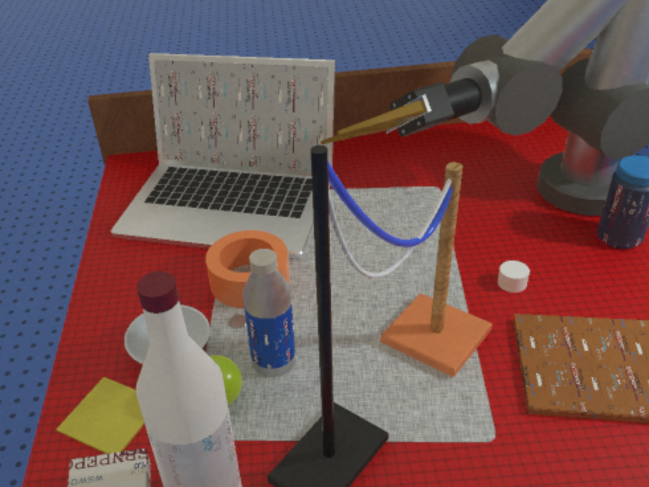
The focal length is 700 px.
[request] How far apart, point to point, are the surface at (203, 69) and the book located at (627, 372)?
[reply] Best guess: 75.4 centimetres.
[request] The book located at (627, 372) and the surface at (182, 62): which one is nearer to the camera?
[reply] The book located at (627, 372), by the look of it.
[request] what is distance between the jar located at (631, 201) and the surface at (354, 409)
[reply] I get 47.3 centimetres.
[request] Which is more close to camera, the surface at (354, 409) or the jar located at (631, 201)?
[reply] The surface at (354, 409) is closest.
[request] what is distance between the bottle located at (269, 316) and the surface at (182, 62)
[reply] Looks like 54.5 centimetres.
